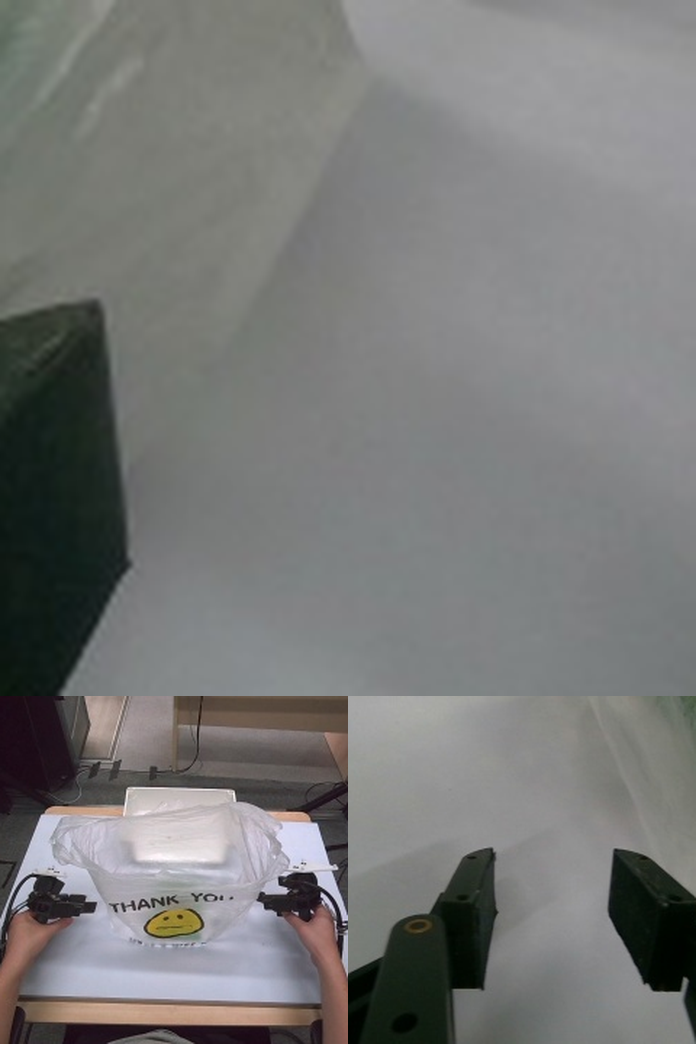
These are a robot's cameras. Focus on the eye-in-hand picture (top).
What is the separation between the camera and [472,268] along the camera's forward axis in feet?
0.581

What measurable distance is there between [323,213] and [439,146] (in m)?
0.021

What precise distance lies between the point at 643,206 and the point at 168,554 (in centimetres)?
8.4

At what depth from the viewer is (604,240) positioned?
17.4 cm

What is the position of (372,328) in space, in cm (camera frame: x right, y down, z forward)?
(0.4, -0.3, 17.6)

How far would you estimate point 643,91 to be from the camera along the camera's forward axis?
7.33 inches

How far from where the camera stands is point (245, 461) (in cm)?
17.0

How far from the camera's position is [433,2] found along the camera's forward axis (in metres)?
0.207

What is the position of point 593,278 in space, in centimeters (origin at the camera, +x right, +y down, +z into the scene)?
(3.6, -1.0, 17.1)

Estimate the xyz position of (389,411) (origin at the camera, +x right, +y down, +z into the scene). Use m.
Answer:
(0.006, 0.009, 0.168)

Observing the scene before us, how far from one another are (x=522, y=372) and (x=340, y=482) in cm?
2.9

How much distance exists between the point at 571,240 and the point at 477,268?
0.015 meters

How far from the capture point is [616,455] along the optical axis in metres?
0.156

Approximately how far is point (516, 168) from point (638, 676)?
81mm

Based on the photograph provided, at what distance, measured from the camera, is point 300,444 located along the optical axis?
169mm

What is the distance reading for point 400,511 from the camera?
160 millimetres

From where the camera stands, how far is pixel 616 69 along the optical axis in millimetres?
190
